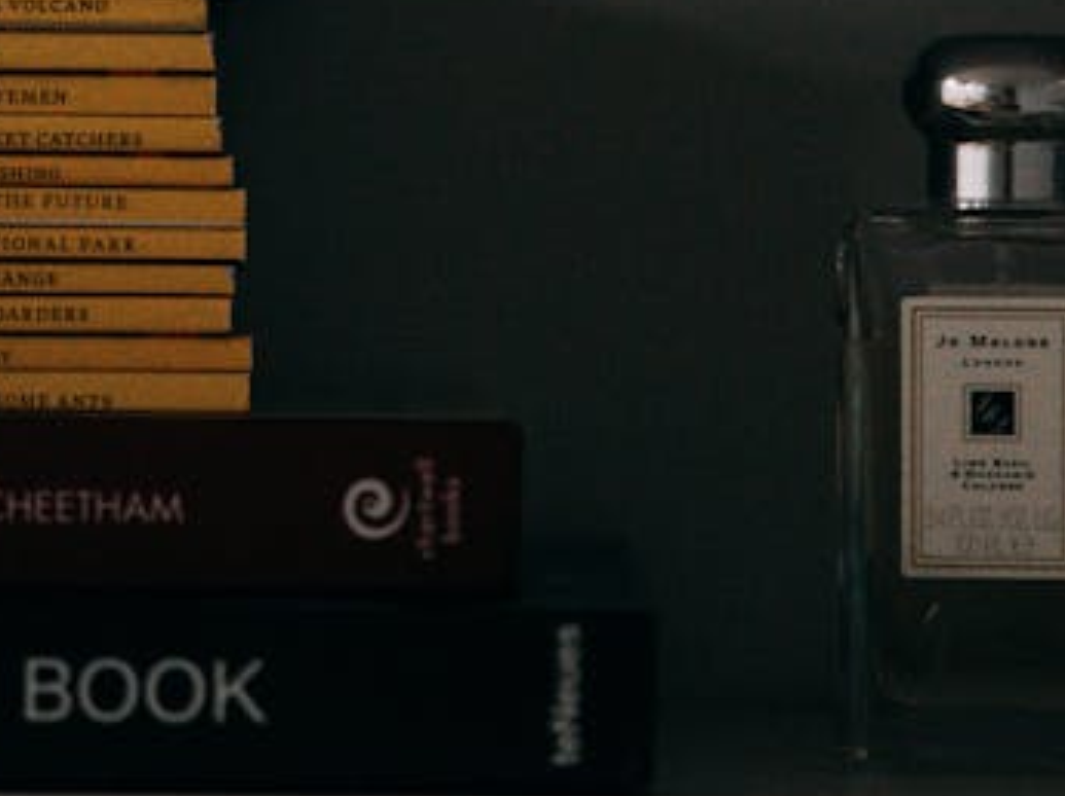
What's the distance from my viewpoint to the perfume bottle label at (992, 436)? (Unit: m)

0.689 m

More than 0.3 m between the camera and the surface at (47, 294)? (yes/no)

Yes

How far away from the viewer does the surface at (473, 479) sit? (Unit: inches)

25.6 in

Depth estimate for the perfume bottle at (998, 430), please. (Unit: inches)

27.1 in

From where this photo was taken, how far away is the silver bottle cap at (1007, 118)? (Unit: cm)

69.3 cm

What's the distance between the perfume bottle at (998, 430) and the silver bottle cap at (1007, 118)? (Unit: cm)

5.8 cm

